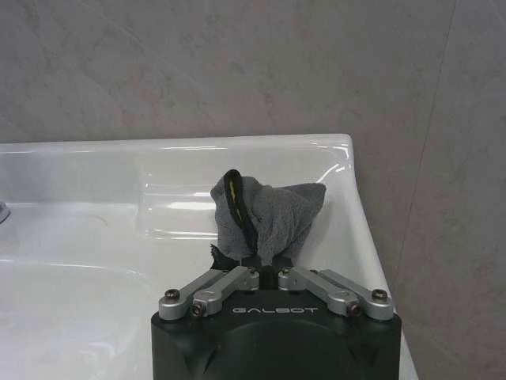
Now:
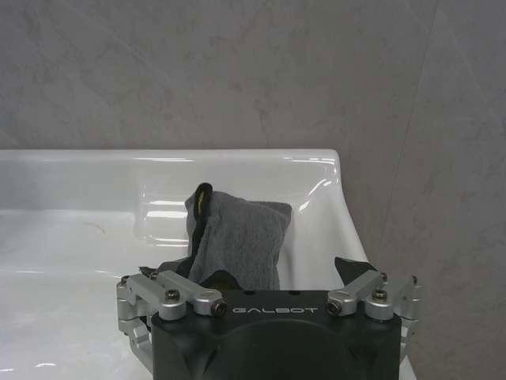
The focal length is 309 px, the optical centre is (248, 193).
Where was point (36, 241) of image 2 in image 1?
[41, 233]
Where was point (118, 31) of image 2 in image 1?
[114, 15]
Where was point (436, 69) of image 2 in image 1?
[466, 37]
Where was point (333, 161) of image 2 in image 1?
[346, 147]
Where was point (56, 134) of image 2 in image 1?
[61, 127]
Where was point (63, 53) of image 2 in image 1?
[63, 42]
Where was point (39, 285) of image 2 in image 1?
[40, 277]
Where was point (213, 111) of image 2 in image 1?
[215, 96]
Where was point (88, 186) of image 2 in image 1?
[93, 178]
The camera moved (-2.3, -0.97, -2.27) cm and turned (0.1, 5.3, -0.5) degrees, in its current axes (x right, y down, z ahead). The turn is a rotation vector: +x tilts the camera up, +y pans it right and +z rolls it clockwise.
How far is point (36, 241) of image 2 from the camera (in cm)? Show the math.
In image 1: (41, 233)
Lens distortion: small
Corrected for the turn = (41, 233) rotated by (-0.1, -5.3, 0.5) degrees = (-4, 234)
Disparity in x = -4 - 36 = -40 px
Pixels from centre = -4 - 248 = -252 px
Depth = (focal length * move right - pixels from centre * move ahead) / disparity = (309 * (-2.3) - (-252) * (-2.27)) / (-40) = (-710.7 - 572.04) / (-40) = -1282.74 / (-40) = 32.1 cm
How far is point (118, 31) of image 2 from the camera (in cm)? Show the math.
In image 1: (114, 15)
Lens distortion: small
Corrected for the turn = (114, 15) rotated by (-0.1, -5.3, 0.5) degrees = (80, 6)
Disparity in x = 80 - 118 = -38 px
Pixels from centre = 80 - 248 = -168 px
Depth = (focal length * move right - pixels from centre * move ahead) / disparity = (309 * (-2.3) - (-168) * (-2.27)) / (-38) = (-710.7 - 381.36) / (-38) = -1092.06 / (-38) = 28.7 cm
